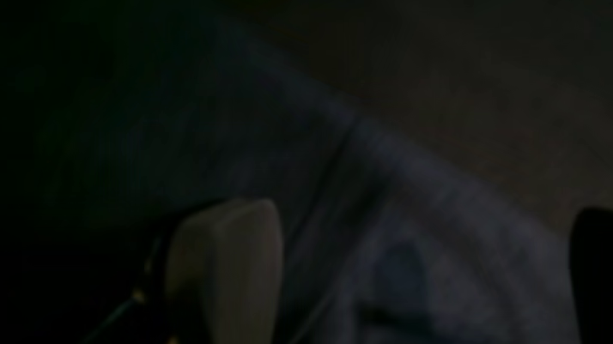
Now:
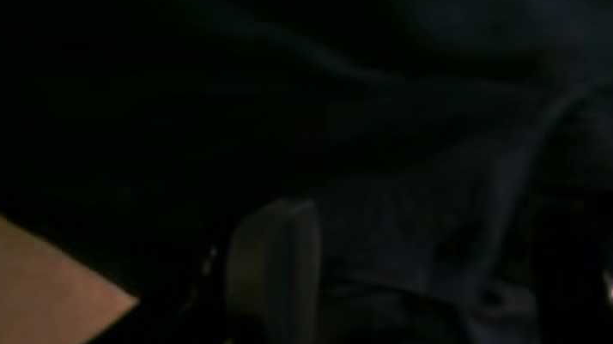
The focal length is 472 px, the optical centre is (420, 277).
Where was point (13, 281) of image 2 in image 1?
out of view
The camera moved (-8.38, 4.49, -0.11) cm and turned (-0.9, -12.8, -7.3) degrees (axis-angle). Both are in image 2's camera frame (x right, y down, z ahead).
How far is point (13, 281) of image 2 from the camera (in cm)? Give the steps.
In image 1: out of view, so can't triangulate
Estimated depth ≈ 91.3 cm
